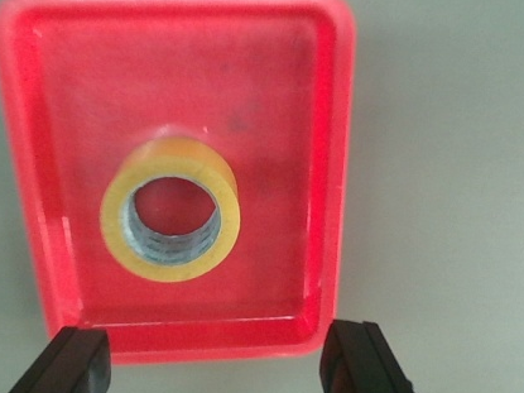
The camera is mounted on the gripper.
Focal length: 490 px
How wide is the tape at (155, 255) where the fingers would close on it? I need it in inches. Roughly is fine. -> ~4 in.
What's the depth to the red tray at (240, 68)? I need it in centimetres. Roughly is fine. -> ~39 cm.
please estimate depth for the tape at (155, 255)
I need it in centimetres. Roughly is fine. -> ~41 cm.
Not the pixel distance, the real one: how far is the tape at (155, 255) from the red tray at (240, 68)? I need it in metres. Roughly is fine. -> ~0.17 m.
